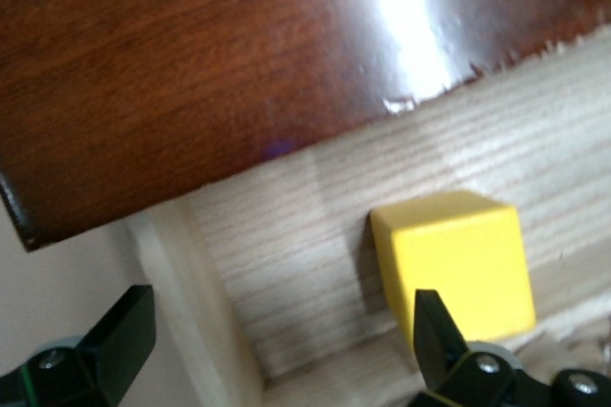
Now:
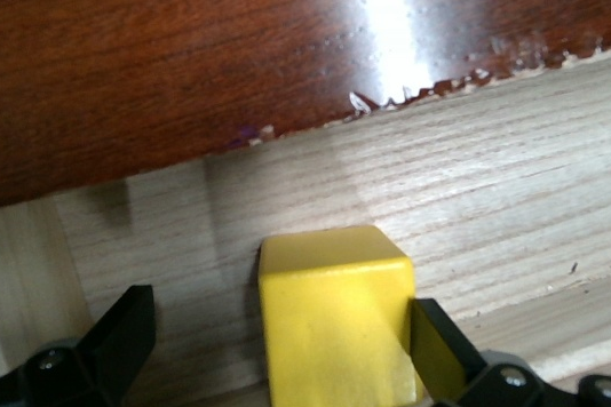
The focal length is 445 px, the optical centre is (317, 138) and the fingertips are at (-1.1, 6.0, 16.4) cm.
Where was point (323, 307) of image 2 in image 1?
[447, 253]
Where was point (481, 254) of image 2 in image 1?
[557, 202]
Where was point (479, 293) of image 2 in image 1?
[560, 236]
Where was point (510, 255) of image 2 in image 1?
[584, 200]
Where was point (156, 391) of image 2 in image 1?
[289, 351]
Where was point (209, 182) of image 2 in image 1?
[314, 165]
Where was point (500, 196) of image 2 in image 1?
[568, 149]
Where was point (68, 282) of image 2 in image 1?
[207, 264]
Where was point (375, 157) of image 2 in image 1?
[454, 126]
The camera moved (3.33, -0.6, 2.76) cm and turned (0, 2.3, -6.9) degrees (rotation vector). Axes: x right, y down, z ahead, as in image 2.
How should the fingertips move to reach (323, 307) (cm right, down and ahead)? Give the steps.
Same point in image 1: (447, 253)
Lens distortion: small
Corrected for the turn = (447, 253) rotated by (0, -2.3, 6.9) degrees = (413, 265)
Parallax in x = 413 - 323 = 90 px
Pixels from centre = 413 - 317 = 96 px
Depth = (focal length · move right - pixels from centre · move ahead) / parallax = (445 · 3.33 - 96 · 2.76) / 90 = (1481.85 - 264.96) / 90 = 1216.89 / 90 = 13.5 cm
Right of the camera = (x - centre x) · depth / focal length = (323 - 317) · 13.5 / 445 = 0.2 cm
Down from the camera = (y - centre y) · depth / focal length = (307 - 138) · 13.5 / 445 = 5.1 cm
From the fingertips = (right, down, depth) - fingertips = (0.2, 5.1, 13.5) - (-1.1, 6.0, 16.4) = (1.3, -0.9, -2.9) cm
Between the fingers? maybe
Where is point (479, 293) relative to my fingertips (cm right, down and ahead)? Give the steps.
Same point in image 1: (560, 236)
Lens distortion: small
Corrected for the turn = (560, 236) rotated by (0, -2.3, 6.9) degrees = (524, 261)
Parallax in x = 524 - 479 = 45 px
Pixels from centre = 524 - 317 = 207 px
Depth = (focal length · move right - pixels from centre · move ahead) / parallax = (445 · 3.33 - 207 · 2.76) / 45 = (1481.85 - 571.32) / 45 = 910.53 / 45 = 20.2 cm
Right of the camera = (x - centre x) · depth / focal length = (479 - 317) · 20.2 / 445 = 7.4 cm
Down from the camera = (y - centre y) · depth / focal length = (293 - 138) · 20.2 / 445 = 7.0 cm
From the fingertips = (right, down, depth) - fingertips = (7.4, 7.0, 20.2) - (-1.1, 6.0, 16.4) = (8.5, 1.0, 3.8) cm
Between the fingers? no
